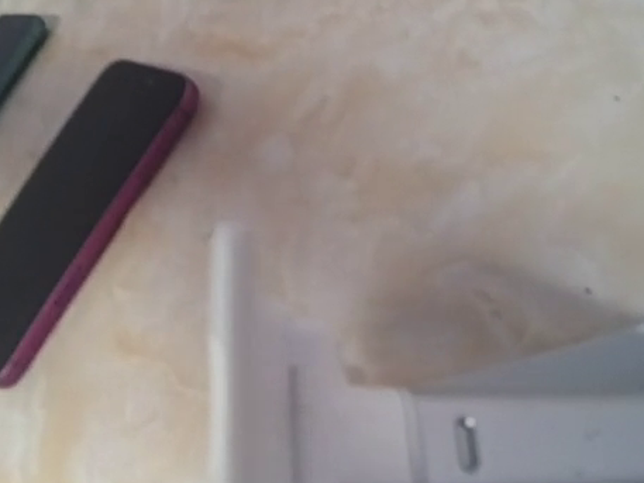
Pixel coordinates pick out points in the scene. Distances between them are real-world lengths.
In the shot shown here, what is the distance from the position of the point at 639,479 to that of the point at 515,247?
8.4 cm

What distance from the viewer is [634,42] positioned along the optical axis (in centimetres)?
19.9

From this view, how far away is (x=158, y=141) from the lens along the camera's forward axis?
272 millimetres

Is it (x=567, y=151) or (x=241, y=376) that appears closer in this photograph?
(x=241, y=376)

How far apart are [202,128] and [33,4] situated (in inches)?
9.24

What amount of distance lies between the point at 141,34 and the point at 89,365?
0.568 feet

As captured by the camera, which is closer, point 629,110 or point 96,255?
point 629,110

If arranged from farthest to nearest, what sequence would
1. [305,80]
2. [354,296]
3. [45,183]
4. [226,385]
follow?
[45,183]
[305,80]
[354,296]
[226,385]

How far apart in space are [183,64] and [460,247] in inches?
6.61

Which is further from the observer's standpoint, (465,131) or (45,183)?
(45,183)

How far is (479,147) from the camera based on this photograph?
8.25 inches

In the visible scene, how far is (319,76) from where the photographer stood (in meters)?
0.259

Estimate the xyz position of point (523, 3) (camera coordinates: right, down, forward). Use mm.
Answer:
(67, -78, 228)

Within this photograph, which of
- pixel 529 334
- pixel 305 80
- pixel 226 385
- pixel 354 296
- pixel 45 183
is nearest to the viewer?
pixel 226 385

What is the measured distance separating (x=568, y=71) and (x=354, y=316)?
0.097 metres

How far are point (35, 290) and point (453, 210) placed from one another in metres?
0.163

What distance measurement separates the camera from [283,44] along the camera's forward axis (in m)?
0.279

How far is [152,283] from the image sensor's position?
249 millimetres

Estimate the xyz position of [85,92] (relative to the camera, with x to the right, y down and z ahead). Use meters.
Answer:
(-0.117, -0.074, 0.339)

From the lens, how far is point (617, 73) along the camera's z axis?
7.78 inches

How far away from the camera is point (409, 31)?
0.247 meters

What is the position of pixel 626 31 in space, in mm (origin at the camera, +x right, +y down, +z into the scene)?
(92, -62, 203)

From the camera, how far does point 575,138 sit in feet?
0.640
